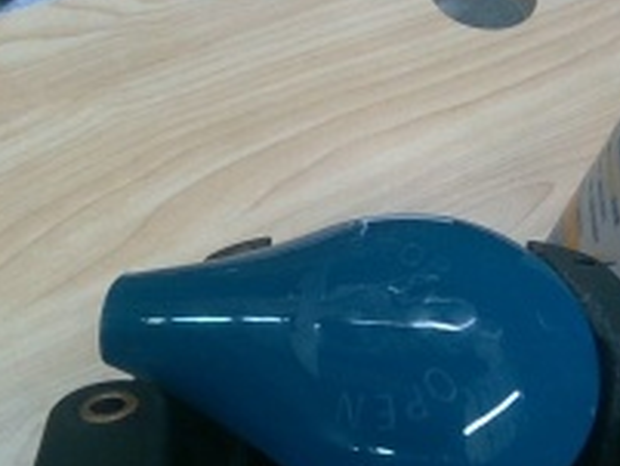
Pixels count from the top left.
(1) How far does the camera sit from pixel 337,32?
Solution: About 30.1 cm.
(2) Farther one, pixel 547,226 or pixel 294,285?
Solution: Pixel 547,226.
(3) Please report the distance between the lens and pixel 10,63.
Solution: About 29.1 cm.
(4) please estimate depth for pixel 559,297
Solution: About 7.7 cm.
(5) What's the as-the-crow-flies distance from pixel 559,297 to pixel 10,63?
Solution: About 27.5 cm.
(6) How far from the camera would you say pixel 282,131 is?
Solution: About 27.2 cm.
